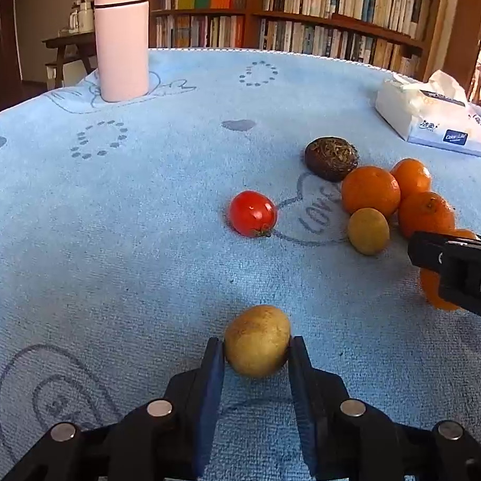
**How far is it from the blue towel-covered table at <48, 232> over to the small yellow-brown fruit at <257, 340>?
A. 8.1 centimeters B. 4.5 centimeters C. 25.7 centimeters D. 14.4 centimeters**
D

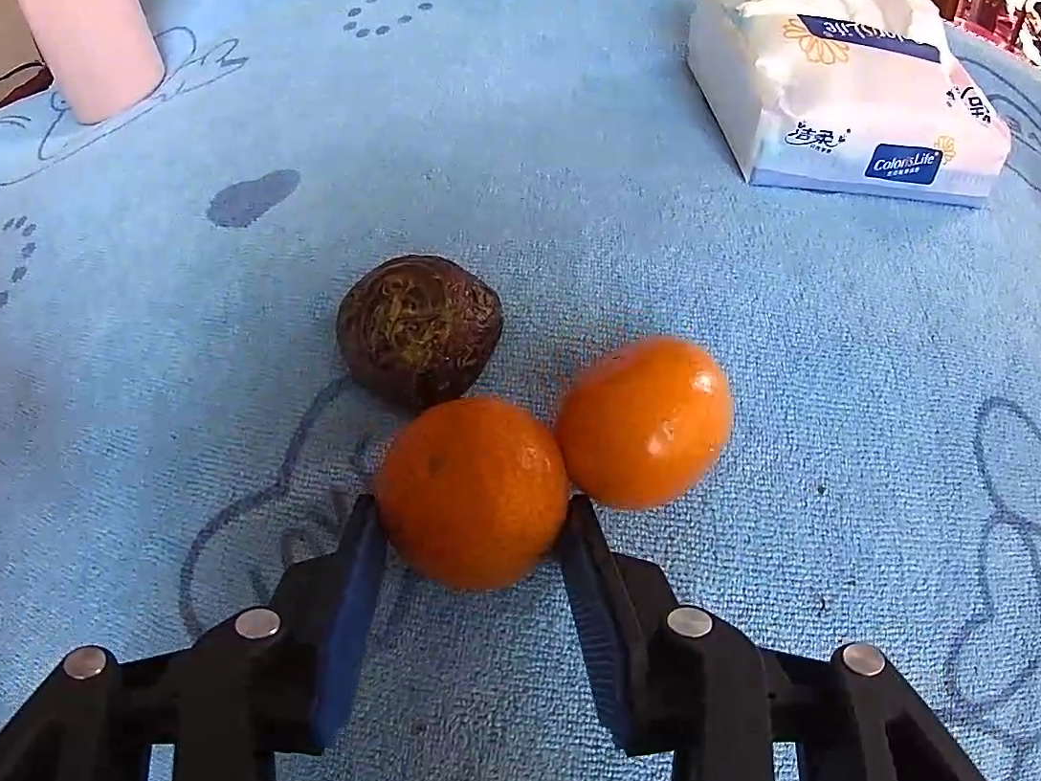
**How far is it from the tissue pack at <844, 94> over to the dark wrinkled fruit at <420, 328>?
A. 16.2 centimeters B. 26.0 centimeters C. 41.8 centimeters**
A

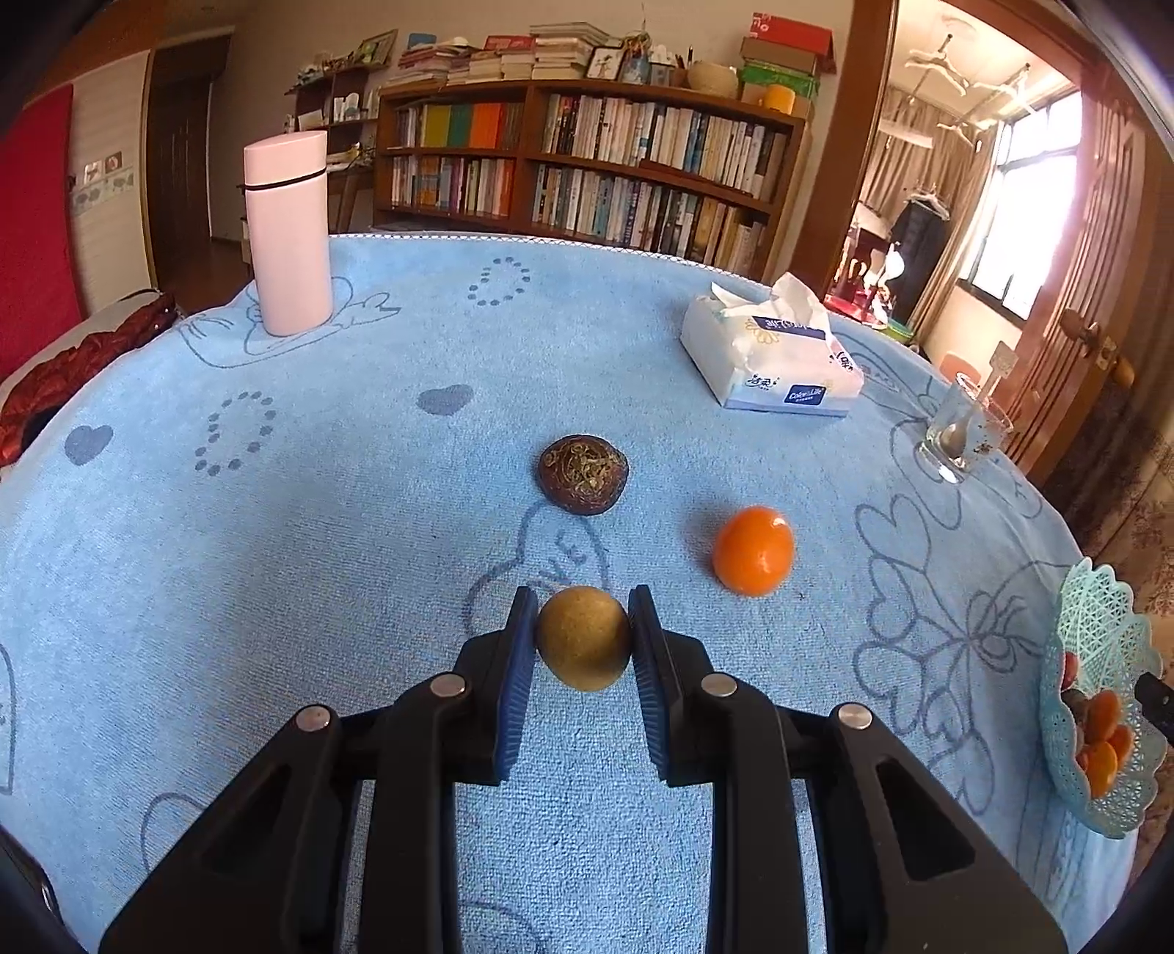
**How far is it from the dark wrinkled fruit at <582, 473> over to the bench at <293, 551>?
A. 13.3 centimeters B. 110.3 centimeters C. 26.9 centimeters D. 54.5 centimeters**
A

